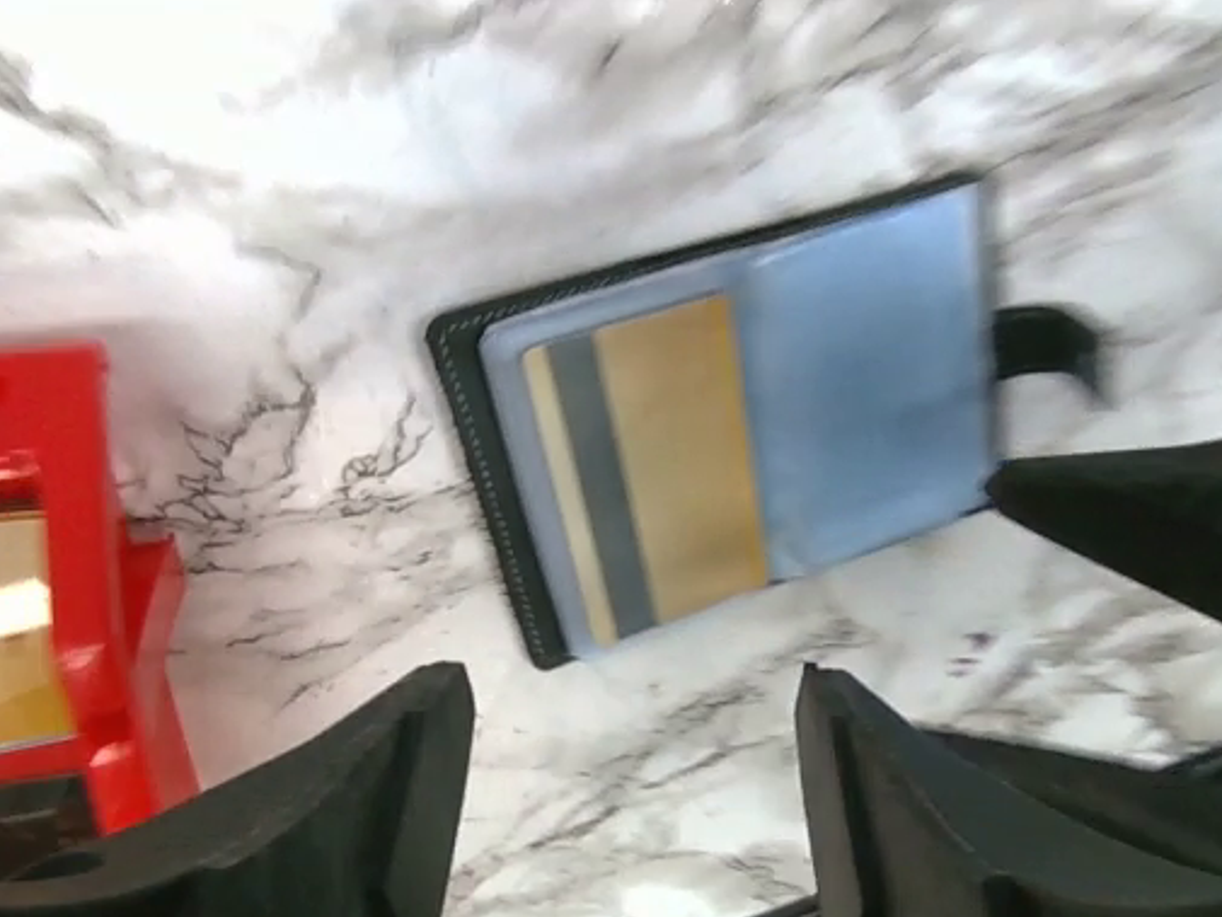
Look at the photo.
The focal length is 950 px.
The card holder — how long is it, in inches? ~6.8 inches
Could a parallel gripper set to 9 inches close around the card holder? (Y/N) Y
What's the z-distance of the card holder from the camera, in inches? ~9.8 inches
